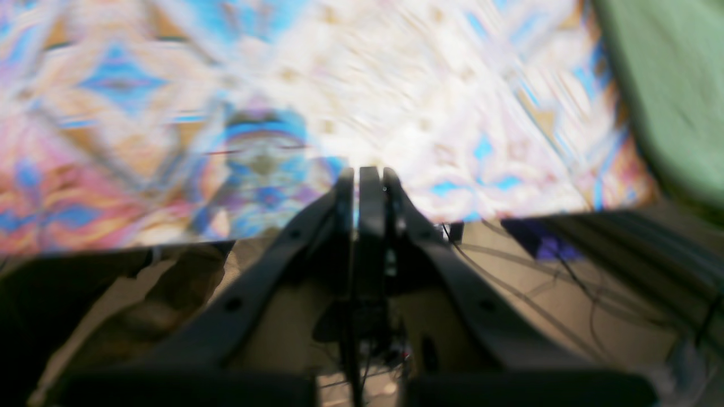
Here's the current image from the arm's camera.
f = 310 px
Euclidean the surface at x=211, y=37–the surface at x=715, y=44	26.9 cm
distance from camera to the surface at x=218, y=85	15.1 cm
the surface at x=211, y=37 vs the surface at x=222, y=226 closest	The surface at x=211, y=37
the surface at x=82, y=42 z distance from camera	13.9 cm
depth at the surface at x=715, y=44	16.6 cm
